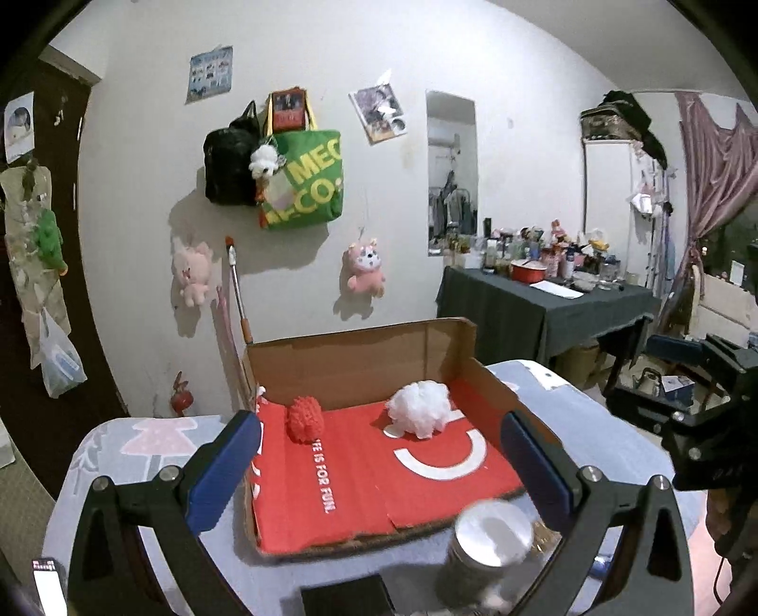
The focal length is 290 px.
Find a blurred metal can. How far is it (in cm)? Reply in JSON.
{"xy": [488, 545], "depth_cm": 14.2}
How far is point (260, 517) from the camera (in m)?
0.245
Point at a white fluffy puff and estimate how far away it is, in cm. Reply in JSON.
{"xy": [419, 410], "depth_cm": 39.3}
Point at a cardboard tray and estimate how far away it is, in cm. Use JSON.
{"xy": [455, 350], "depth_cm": 49.5}
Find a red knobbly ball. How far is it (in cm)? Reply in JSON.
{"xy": [306, 420], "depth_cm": 37.4}
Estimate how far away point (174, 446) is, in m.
0.354
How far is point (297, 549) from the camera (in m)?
0.229
